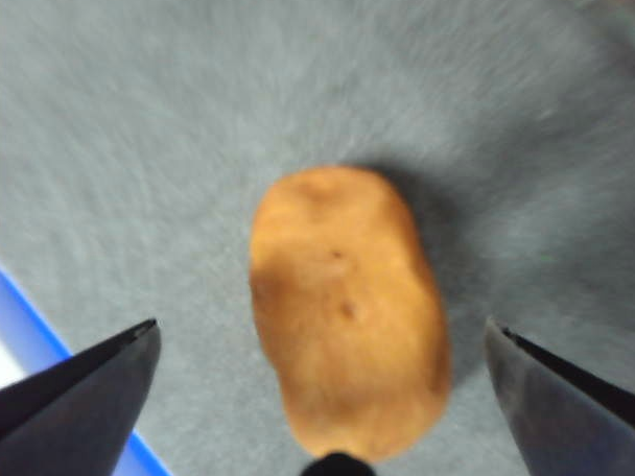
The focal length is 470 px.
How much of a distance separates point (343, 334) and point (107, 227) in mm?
116

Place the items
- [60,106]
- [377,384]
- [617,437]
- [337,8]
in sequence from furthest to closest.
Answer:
[60,106]
[337,8]
[377,384]
[617,437]

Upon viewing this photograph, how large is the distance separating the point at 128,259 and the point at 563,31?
183 millimetres

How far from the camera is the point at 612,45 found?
159 millimetres

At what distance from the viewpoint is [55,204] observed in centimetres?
19.8

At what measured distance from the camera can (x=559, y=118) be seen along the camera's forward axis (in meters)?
0.16

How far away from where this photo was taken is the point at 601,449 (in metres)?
0.09

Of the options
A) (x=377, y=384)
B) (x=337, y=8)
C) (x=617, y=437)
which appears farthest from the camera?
(x=337, y=8)

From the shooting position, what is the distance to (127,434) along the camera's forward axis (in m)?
0.11

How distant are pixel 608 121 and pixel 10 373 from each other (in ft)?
0.85

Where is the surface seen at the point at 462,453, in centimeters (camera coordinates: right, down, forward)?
(5.5, 8.3, 17.9)

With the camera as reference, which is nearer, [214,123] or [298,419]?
[298,419]

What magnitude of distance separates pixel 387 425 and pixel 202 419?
0.311ft

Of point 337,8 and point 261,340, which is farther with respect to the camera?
point 337,8

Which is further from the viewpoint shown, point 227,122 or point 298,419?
point 227,122

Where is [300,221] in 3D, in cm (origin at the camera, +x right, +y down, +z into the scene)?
(-0.5, -0.5, 14.5)

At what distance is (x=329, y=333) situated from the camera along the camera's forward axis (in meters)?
0.14

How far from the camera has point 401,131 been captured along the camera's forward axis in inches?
6.79

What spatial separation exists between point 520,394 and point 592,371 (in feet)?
0.25

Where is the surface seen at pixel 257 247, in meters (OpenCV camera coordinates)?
(-0.019, 0.003, 0.151)

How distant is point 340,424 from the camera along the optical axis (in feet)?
0.43

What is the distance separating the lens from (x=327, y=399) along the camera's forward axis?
13.2 centimetres

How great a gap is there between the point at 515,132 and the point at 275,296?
0.10 m
